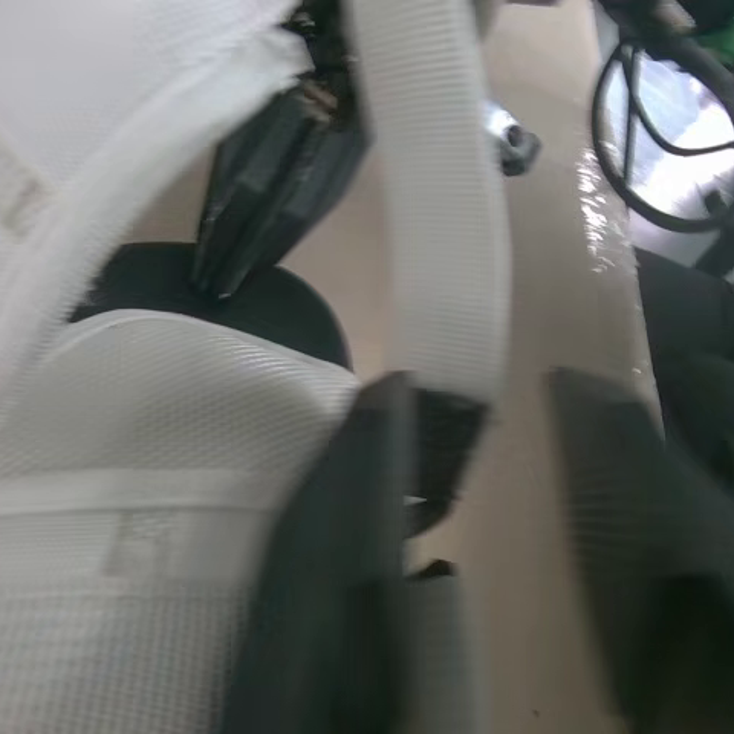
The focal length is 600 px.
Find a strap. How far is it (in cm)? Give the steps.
Location: (431, 198)
Edges: (386, 207), (503, 194)
Apparent span = √((503 - 386)² + (207 - 194)²) = 118 px
Physical span ≈ 1.9 cm
Depth = focal length × physical span / apparent span = 600 × 1.9 / 118 = 9.7 cm
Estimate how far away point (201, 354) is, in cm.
10.4
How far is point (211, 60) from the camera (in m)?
0.091
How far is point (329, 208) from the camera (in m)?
0.159
